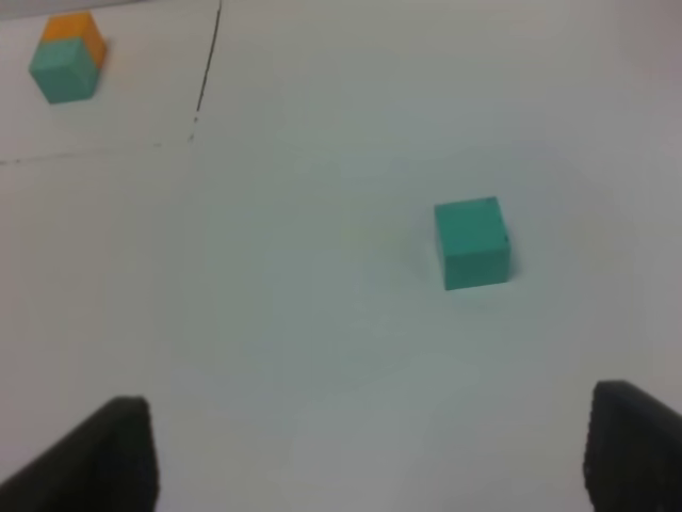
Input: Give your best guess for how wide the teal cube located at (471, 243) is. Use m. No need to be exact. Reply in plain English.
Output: The teal cube located at (471, 243) has a width of 0.04 m.
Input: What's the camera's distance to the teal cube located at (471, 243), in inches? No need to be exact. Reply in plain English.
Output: The camera sees the teal cube located at (471, 243) at a depth of 16 in.
